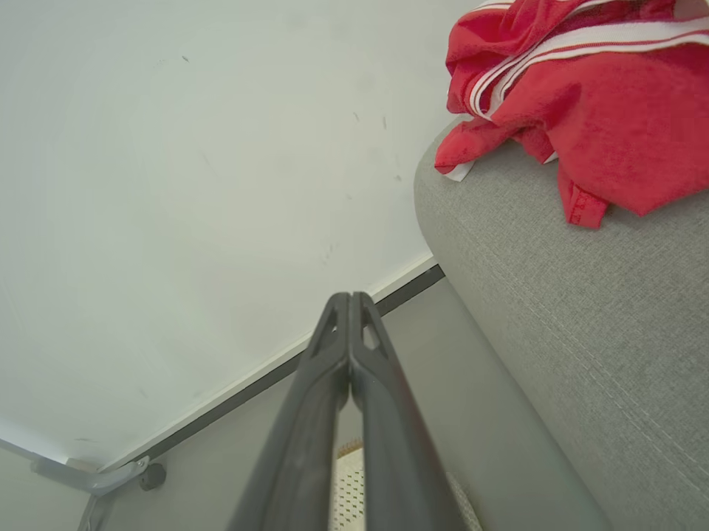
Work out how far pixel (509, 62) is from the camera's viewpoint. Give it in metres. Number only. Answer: 0.264
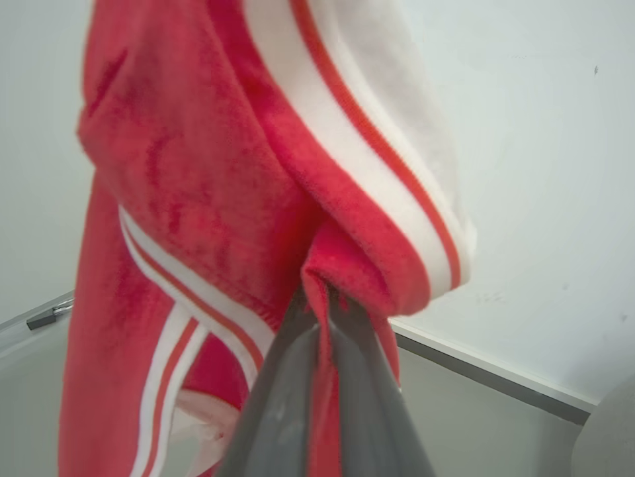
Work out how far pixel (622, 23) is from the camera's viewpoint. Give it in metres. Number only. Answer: 0.360
